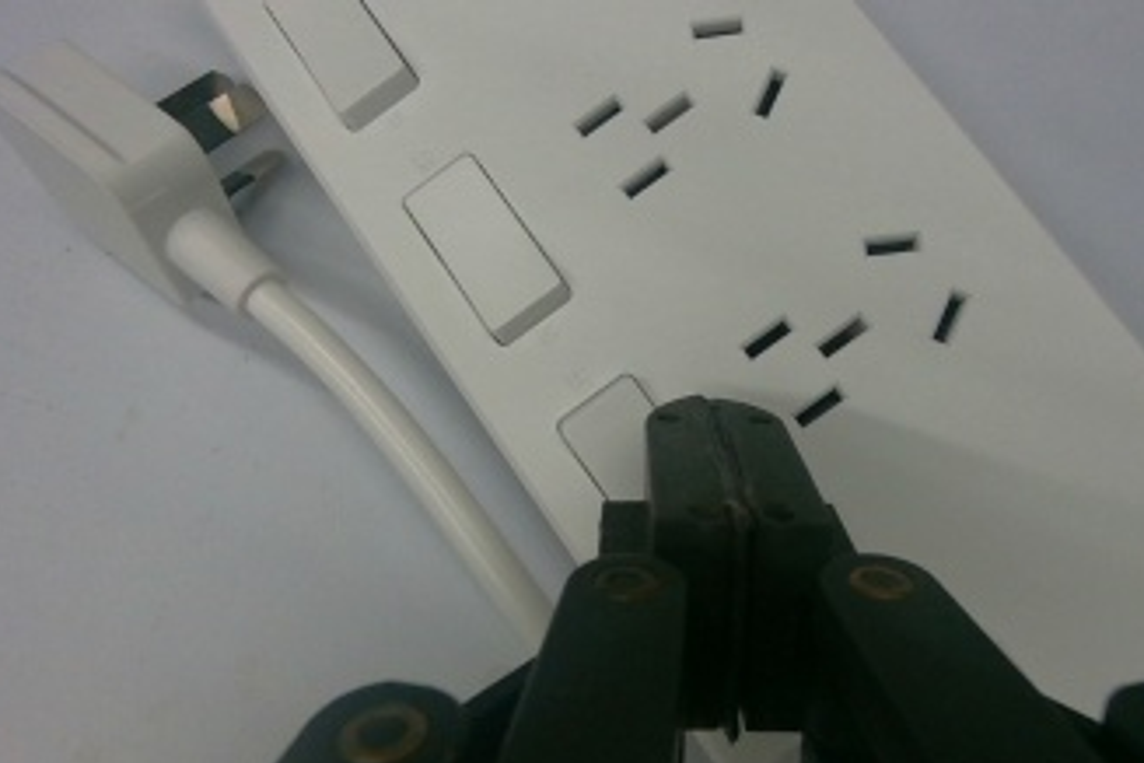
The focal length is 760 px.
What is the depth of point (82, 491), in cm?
14.8
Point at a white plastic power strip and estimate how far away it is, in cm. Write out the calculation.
Position in the image: (673, 201)
Opposite edges: (554, 518), (985, 161)
Size in the image = √((985 − 554)² + (518 − 161)²) = 560 px
Actual size ≈ 8.4 cm
Depth = focal length × actual size ÷ size in the image = 760 × 8.4 ÷ 560 = 11.4 cm
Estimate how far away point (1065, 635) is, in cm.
9.8
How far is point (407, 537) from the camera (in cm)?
14.1
